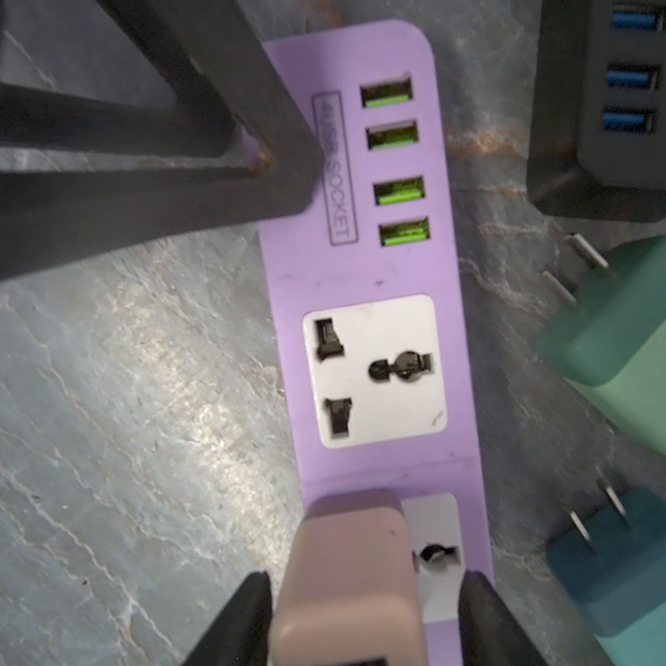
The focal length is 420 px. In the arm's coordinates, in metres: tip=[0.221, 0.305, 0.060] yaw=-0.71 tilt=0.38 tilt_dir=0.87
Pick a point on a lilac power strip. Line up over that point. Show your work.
Lilac power strip: pixel (350, 265)
Going straight down, the gripper lands at: (357, 598)
Error right in the picture: about 0.000 m
Error up in the picture: about 0.071 m
Picture right, in the arm's axes = (cos(yaw), sin(yaw)) = (cos(-0.71), sin(-0.71)) = (0.758, -0.652)
Picture up, in the arm's axes = (-sin(yaw), cos(yaw)) = (0.652, 0.758)
Move = error right * picture right + error up * picture up = 0.000 * (0.758, -0.652) + 0.071 * (0.652, 0.758) = (0.046, 0.054) m
Goal = tip + move = (0.221, 0.305) + (0.046, 0.054) = (0.267, 0.359) m
Distance to move = sqrt(0.046^2 + 0.054^2) = 0.071 m
Lined up already (within 0.02 m)? 0.071 >= 0.02, so no
